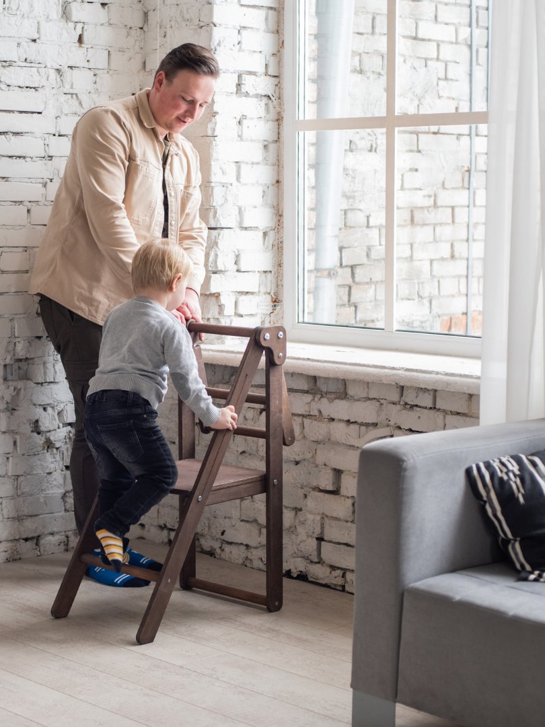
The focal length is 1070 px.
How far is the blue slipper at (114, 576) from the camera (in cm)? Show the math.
Opposite edges: (93, 551), (146, 586)
Physical size across the view ≈ 20.7 cm
Apparent size = sqrt((146 - 93)^2 + (586 - 551)^2) = 64 px
Distance from the camera = focal length * physical size / apparent size = 1070 * 20.7 / 64 = 346.1 cm
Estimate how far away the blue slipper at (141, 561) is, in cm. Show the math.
Opposite edges: (126, 553), (160, 570)
Physical size across the view ≈ 12.6 cm
Apparent size = sqrt((160 - 126)^2 + (570 - 553)^2) = 38 px
Distance from the camera = focal length * physical size / apparent size = 1070 * 12.6 / 38 = 354.8 cm
